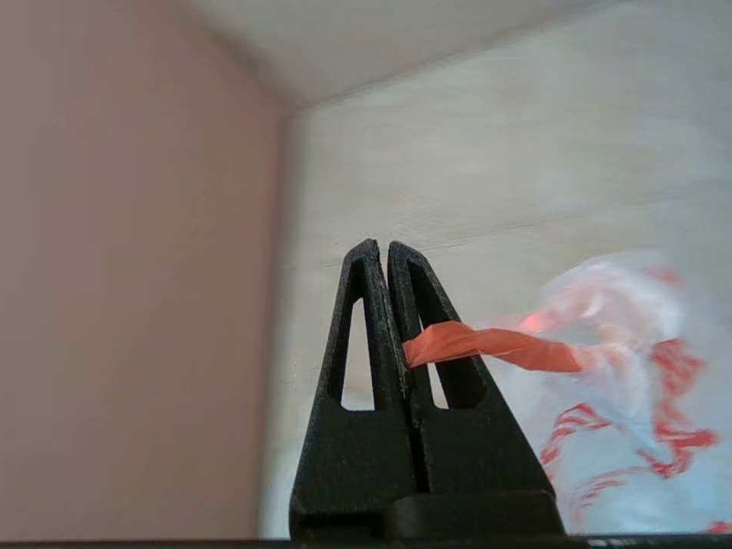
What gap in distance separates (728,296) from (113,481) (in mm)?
1012

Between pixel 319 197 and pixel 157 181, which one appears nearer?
pixel 157 181

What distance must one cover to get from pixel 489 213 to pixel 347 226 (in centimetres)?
35.0

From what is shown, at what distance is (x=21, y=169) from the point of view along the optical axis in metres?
0.745

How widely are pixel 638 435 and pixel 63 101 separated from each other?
1.091 meters

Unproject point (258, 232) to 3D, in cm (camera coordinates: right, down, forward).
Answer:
(-26.6, -10.1, 120.9)

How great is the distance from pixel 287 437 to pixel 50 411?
47.4 cm

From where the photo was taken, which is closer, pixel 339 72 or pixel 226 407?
pixel 226 407

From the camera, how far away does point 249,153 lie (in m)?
1.243

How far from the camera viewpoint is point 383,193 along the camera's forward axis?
119.5 cm

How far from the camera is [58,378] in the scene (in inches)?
28.96

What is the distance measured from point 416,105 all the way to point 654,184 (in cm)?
58.9

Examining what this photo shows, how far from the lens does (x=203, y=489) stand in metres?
0.927

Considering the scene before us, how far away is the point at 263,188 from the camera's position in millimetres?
1262

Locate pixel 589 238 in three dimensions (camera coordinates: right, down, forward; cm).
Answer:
(40.3, -6.5, 91.0)

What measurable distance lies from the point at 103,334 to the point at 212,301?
25.8cm

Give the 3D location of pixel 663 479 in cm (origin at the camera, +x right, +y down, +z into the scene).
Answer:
(43.0, 29.7, 72.4)

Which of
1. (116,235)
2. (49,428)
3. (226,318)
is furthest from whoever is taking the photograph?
(226,318)

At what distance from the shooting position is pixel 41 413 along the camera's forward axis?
704 mm

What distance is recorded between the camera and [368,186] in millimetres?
1227

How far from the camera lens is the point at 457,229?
1054mm

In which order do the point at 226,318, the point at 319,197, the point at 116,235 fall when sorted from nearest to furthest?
the point at 116,235, the point at 226,318, the point at 319,197
